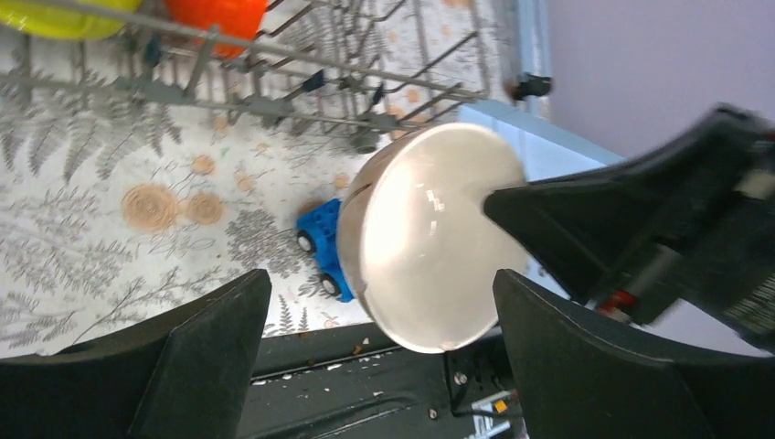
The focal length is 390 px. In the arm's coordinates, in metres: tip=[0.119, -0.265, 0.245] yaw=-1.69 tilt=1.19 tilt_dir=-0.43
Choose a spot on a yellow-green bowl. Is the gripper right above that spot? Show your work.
Yellow-green bowl: at (49, 22)
Where the gripper would land: (216, 292)
Error right in the image ≈ -0.128 m
Error up in the image ≈ 0.157 m
Image right, in the arm's axes = (cos(yaw), sin(yaw)) = (cos(-1.69), sin(-1.69)) = (-0.119, -0.993)
Image up, in the arm's axes = (-sin(yaw), cos(yaw)) = (0.993, -0.119)
Move = error right × image right + error up × image up = -0.128 × (-0.119, -0.993) + 0.157 × (0.993, -0.119) = (0.171, 0.108) m
Goal = tip + move = (0.119, -0.265) + (0.171, 0.108) = (0.290, -0.157) m
Distance to move = √(0.171² + 0.108²) = 0.202 m
Lined up (within 0.02 m)? 0.202 ≥ 0.02, so no
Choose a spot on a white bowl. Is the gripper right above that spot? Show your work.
White bowl: at (423, 247)
Where the gripper would land: (216, 292)
Error right in the image ≈ 0.078 m
Error up in the image ≈ 0.024 m
Image right, in the arm's axes = (cos(yaw), sin(yaw)) = (cos(-1.69), sin(-1.69)) = (-0.119, -0.993)
Image up, in the arm's axes = (-sin(yaw), cos(yaw)) = (0.993, -0.119)
Move = error right × image right + error up × image up = 0.078 × (-0.119, -0.993) + 0.024 × (0.993, -0.119) = (0.015, -0.080) m
Goal = tip + move = (0.119, -0.265) + (0.015, -0.080) = (0.134, -0.345) m
Distance to move = √(0.015² + (-0.080)²) = 0.081 m
Lined up (within 0.02 m)? 0.081 ≥ 0.02, so no
